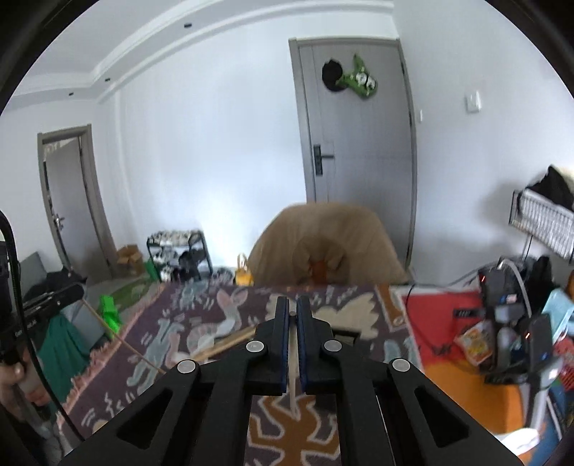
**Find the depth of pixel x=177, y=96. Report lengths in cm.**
148.0 cm

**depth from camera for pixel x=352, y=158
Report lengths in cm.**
152.6 cm

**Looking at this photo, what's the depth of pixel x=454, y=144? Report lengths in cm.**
81.7 cm

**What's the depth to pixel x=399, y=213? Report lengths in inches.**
64.5 in

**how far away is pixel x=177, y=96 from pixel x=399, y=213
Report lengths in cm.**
222.6 cm

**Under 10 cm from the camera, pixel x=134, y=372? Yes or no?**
No

